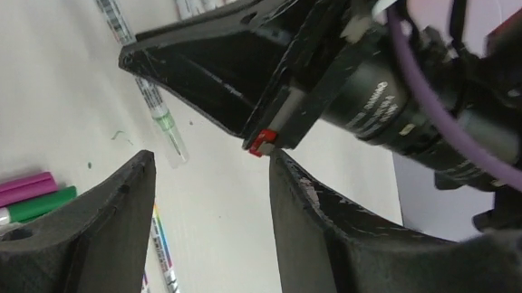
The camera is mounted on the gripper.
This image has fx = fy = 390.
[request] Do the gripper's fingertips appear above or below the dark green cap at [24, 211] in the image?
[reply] above
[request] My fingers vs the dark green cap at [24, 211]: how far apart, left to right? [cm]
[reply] left by 11.1 cm
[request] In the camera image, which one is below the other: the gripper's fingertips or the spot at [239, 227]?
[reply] the spot at [239, 227]
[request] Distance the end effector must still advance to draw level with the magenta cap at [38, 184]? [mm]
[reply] 34 mm
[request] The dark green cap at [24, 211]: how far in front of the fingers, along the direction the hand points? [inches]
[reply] 0.8 in
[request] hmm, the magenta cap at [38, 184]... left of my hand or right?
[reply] left
